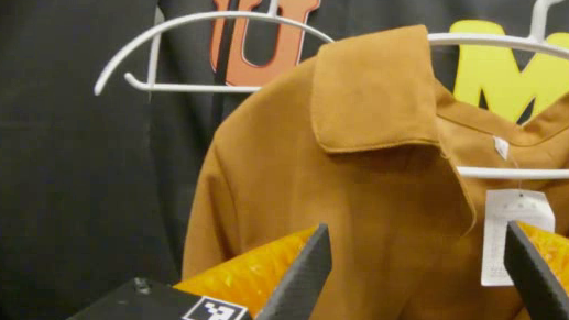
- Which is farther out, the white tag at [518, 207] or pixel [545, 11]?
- The white tag at [518, 207] sits farther back.
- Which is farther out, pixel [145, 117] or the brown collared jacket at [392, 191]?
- Pixel [145, 117] sits farther back.
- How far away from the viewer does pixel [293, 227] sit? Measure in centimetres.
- Looks like 21.3 centimetres.
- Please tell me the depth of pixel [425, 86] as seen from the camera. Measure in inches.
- That's 6.4 inches.
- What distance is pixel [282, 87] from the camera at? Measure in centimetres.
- Depth: 20.3 centimetres.
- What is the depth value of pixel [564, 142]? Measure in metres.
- Pixel [564, 142] sits about 0.177 metres away.
